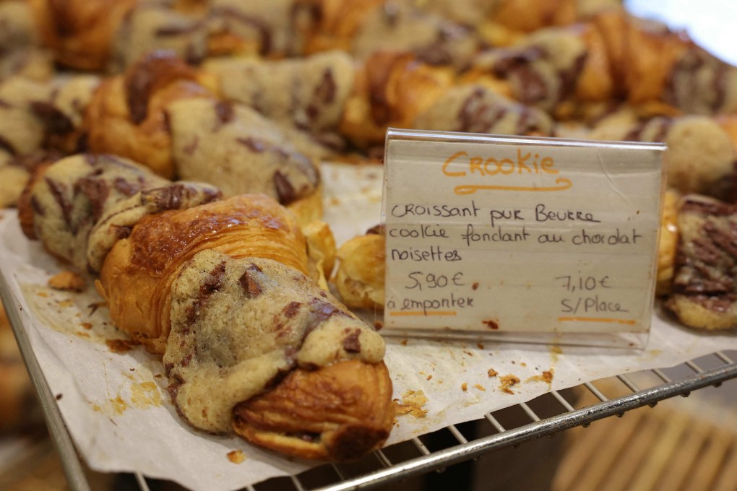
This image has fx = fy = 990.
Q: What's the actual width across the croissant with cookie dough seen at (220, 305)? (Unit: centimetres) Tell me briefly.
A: About 6.8 centimetres, judging by the image.
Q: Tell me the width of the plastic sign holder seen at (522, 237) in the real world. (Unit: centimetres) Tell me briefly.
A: Just about 10.1 centimetres.
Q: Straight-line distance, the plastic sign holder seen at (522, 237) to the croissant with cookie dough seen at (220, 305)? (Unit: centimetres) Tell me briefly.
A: Approximately 11.5 centimetres.
